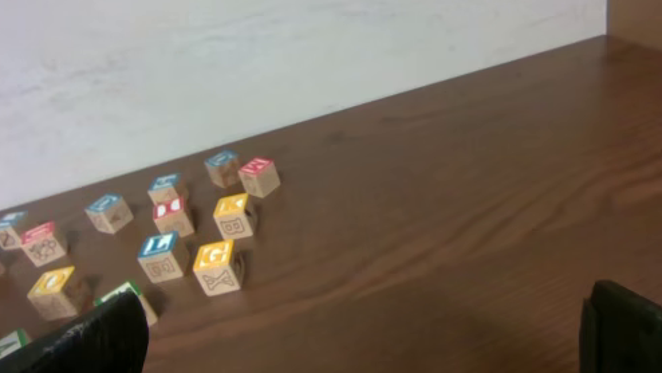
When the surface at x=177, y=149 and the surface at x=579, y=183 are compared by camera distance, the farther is the surface at x=177, y=149.
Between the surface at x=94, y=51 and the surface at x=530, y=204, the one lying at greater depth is the surface at x=94, y=51.
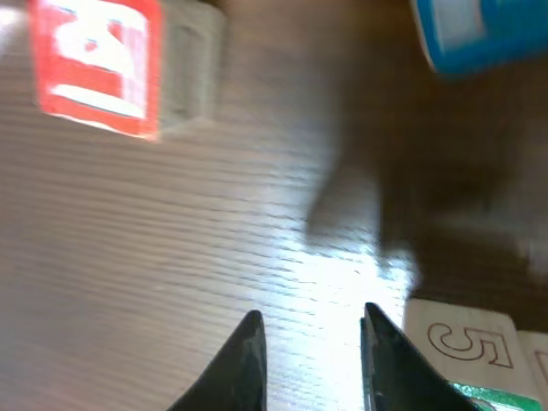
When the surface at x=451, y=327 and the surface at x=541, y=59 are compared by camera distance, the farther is the surface at x=451, y=327.
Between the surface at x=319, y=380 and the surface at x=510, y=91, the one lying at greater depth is the surface at x=319, y=380.
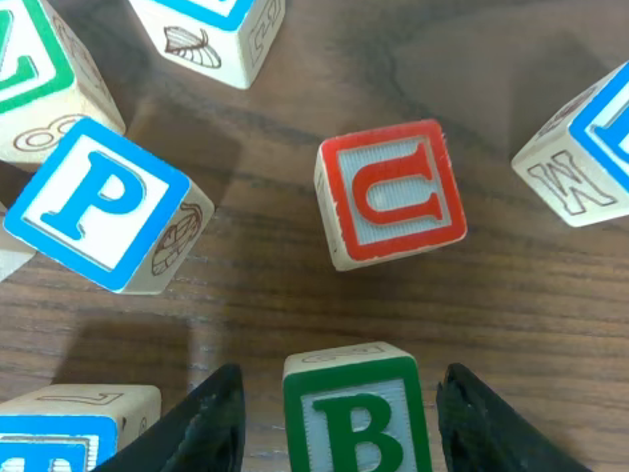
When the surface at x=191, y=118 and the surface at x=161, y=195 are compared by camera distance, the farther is the surface at x=191, y=118.
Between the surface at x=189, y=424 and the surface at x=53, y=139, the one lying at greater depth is the surface at x=53, y=139.
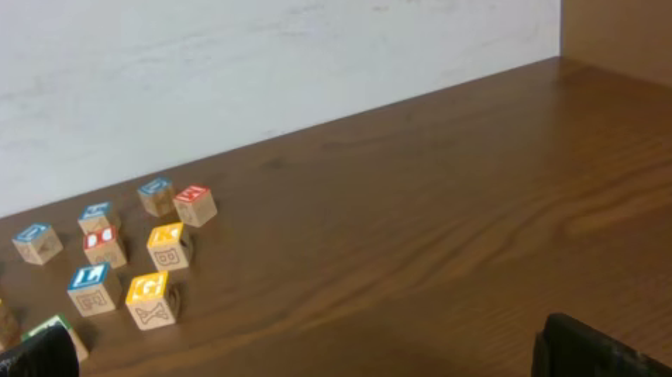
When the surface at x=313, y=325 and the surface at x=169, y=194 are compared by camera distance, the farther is the surface at x=169, y=194.
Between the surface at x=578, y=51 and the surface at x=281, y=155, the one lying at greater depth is the surface at x=578, y=51.
